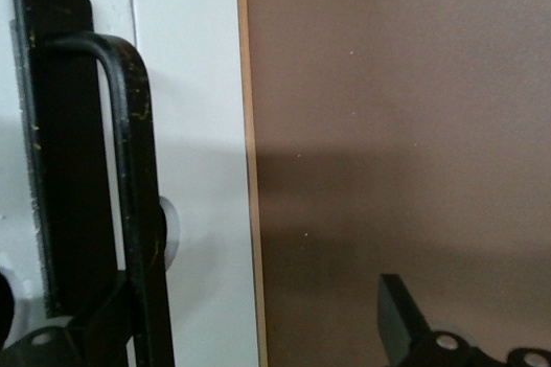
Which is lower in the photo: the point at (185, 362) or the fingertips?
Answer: The point at (185, 362)
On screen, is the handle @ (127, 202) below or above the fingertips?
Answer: Above
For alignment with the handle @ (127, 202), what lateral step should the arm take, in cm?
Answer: Left by 4.0 centimeters
